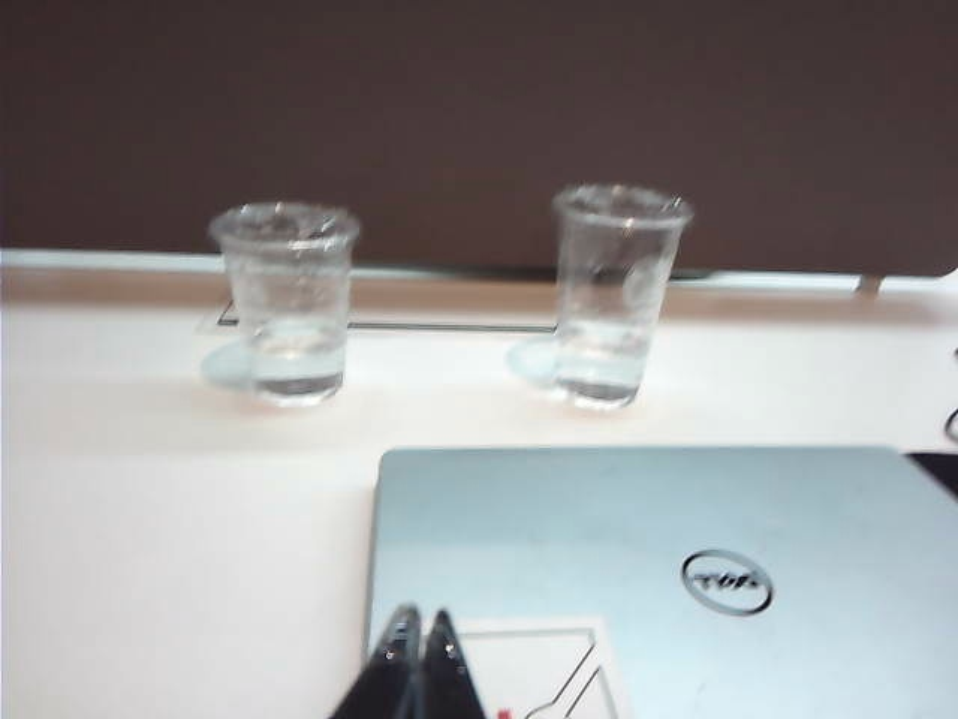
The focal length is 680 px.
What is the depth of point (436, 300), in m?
0.684
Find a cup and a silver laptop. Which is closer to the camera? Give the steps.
Cup: at (288, 250), depth ~ 42.0 cm
Silver laptop: at (764, 583), depth ~ 31.8 cm
Depths: 31.8 < 42.0
Closer to the camera: silver laptop
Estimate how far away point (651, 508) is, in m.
0.364
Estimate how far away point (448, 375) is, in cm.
53.7
